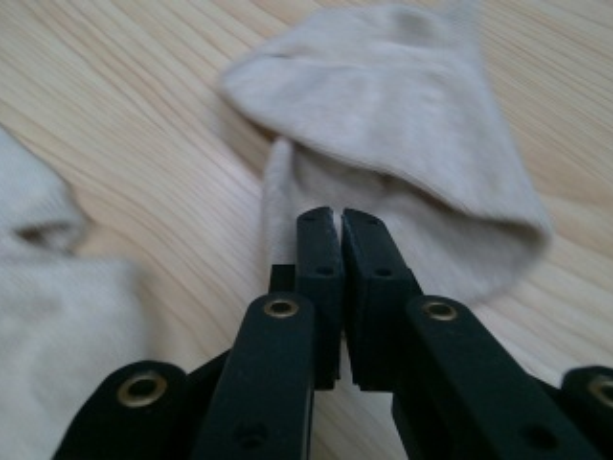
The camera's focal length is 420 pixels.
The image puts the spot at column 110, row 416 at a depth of 2.0 inches.
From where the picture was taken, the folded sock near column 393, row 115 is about 4.7 inches away.
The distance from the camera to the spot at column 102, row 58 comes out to 5.6 inches.
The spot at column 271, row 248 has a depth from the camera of 4.5 inches.
